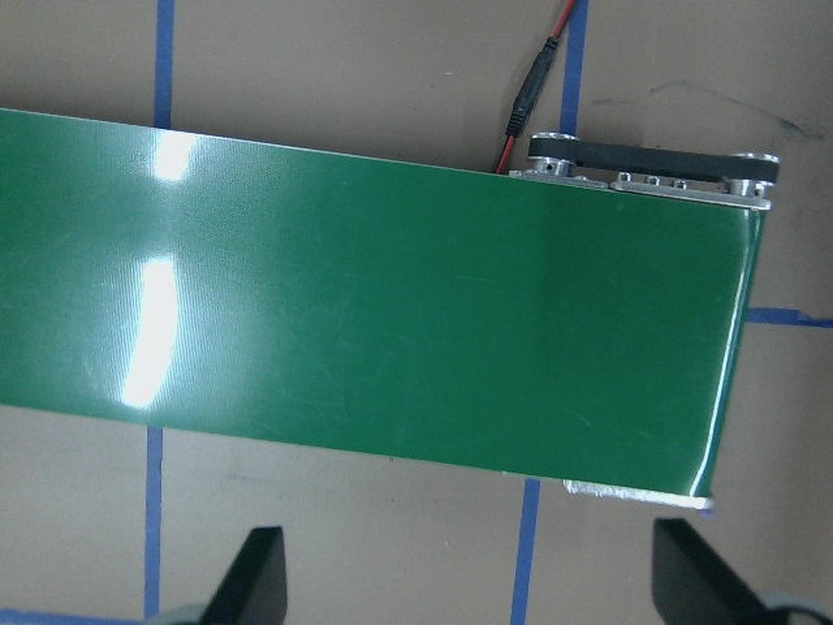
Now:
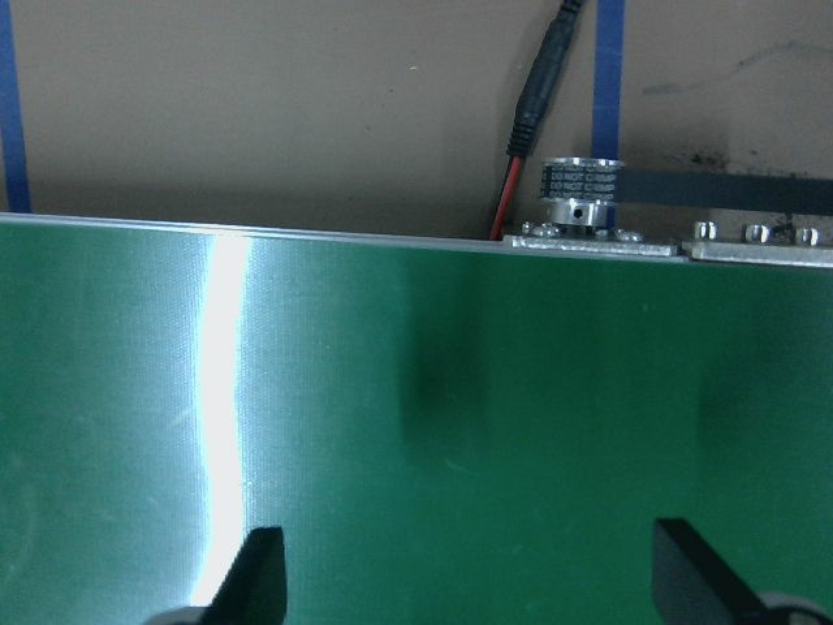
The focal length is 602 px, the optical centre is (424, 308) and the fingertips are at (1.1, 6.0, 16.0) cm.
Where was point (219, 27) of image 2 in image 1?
[319, 33]
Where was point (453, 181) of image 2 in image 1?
[469, 147]
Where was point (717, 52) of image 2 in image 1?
[638, 83]
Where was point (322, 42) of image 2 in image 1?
[389, 50]
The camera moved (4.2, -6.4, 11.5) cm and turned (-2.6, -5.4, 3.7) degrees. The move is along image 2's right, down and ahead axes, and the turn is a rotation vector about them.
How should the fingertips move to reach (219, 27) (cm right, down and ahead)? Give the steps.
Same point in image 1: (319, 33)
Lens distortion: small
Without the rotation = (319, 33) rotated by (2.6, 5.4, -3.7) degrees = (357, 9)
Disparity in x = 357 − 219 = 138 px
Pixels from centre = 357 − 424 = -67 px
Depth = (focal length × move right − pixels from centre × move ahead) ÷ disparity = (602 × 4.2 − (-67) × 11.5) ÷ 138 = (2528.4 − (-770.5)) ÷ 138 = 3298.9 ÷ 138 = 23.9 cm
Right of the camera = (x − centre x) × depth ÷ focal length = (219 − 424) × 23.9 ÷ 602 = -8.1 cm
Down from the camera = (y − centre y) × depth ÷ focal length = (27 − 308) × 23.9 ÷ 602 = -11.2 cm
Offset = (right, down, depth) − fingertips = (-8.1, -11.2, 23.9) − (1.1, 6.0, 16.0) = (-9.2, -17.2, 7.9) cm
Between the fingers? no
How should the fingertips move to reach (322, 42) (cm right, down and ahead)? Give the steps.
Same point in image 1: (389, 50)
Lens distortion: small
Without the rotation = (389, 50) rotated by (2.6, 5.4, -3.7) degrees = (428, 19)
Disparity in x = 428 − 322 = 106 px
Pixels from centre = 428 − 424 = 4 px
Depth = (focal length × move right − pixels from centre × move ahead) ÷ disparity = (602 × 4.2 − 4 × 11.5) ÷ 106 = (2528.4 − 46) ÷ 106 = 2482.4 ÷ 106 = 23.4 cm
Right of the camera = (x − centre x) × depth ÷ focal length = (322 − 424) × 23.4 ÷ 602 = -4.0 cm
Down from the camera = (y − centre y) × depth ÷ focal length = (42 − 308) × 23.4 ÷ 602 = -10.3 cm
Offset = (right, down, depth) − fingertips = (-4.0, -10.3, 23.4) − (1.1, 6.0, 16.0) = (-5.1, -16.3, 7.4) cm
Between the fingers? no
